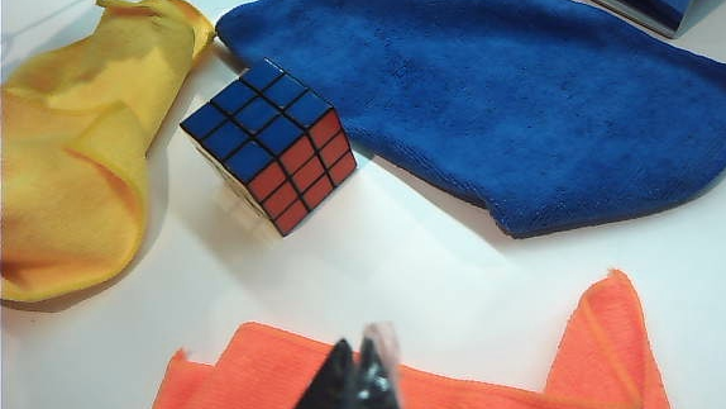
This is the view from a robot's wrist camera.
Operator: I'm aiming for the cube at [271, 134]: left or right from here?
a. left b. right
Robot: a
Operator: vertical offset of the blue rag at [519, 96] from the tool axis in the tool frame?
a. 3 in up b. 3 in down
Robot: b
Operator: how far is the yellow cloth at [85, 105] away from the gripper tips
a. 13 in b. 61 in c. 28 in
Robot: a
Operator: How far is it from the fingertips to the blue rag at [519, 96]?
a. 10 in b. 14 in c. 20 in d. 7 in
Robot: a
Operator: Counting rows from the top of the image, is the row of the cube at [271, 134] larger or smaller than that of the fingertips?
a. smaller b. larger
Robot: a
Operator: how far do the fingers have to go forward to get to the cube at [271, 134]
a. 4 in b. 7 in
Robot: b
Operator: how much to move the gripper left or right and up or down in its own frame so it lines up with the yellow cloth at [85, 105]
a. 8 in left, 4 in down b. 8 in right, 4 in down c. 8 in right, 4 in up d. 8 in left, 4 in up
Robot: a
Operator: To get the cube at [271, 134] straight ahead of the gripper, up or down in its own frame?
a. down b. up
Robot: a
